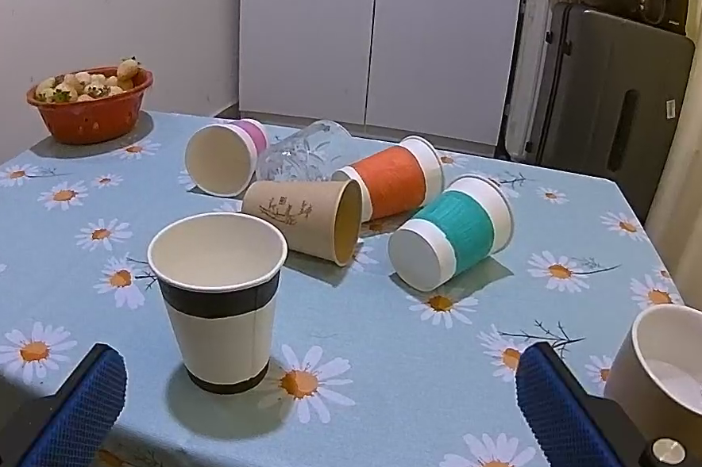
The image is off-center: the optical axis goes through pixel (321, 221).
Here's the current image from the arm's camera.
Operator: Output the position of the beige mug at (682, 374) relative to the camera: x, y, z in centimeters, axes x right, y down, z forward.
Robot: (24.2, 10.5, 24.4)
